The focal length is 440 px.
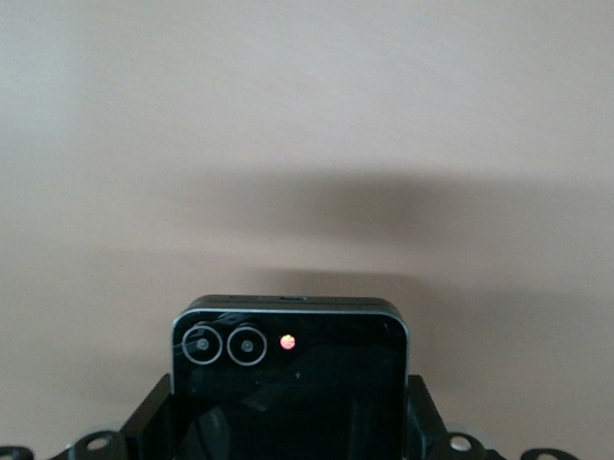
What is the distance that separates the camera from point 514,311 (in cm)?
20.8

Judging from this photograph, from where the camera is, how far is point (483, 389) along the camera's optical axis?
0.719ft

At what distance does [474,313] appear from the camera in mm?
212

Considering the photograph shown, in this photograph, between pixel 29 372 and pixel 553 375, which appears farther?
pixel 29 372

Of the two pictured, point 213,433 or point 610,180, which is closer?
point 213,433

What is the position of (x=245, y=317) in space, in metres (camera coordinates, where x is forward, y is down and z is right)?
(0.131, 0.026, -0.018)

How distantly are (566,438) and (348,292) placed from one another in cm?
13.4

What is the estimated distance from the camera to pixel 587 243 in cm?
19.7

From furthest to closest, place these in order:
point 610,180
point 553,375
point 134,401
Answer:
point 134,401
point 553,375
point 610,180

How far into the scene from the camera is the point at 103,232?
0.231 metres

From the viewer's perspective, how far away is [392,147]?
0.657 ft

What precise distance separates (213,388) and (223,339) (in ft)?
0.051

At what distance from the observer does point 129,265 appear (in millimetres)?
233

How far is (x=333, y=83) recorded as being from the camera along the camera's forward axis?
0.198 m

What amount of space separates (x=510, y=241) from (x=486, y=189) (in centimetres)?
2.7

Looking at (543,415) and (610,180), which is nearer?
(610,180)

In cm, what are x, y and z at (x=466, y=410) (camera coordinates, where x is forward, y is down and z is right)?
(22.3, 9.2, 8.1)

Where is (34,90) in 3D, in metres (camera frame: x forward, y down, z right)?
(0.220, -0.069, -0.134)

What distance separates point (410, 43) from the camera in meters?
0.190

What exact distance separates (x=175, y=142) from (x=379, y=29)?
108 millimetres

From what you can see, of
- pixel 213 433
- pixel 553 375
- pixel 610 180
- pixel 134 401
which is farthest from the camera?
pixel 134 401

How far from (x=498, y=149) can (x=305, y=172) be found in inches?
3.45

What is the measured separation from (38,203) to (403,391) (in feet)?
0.677
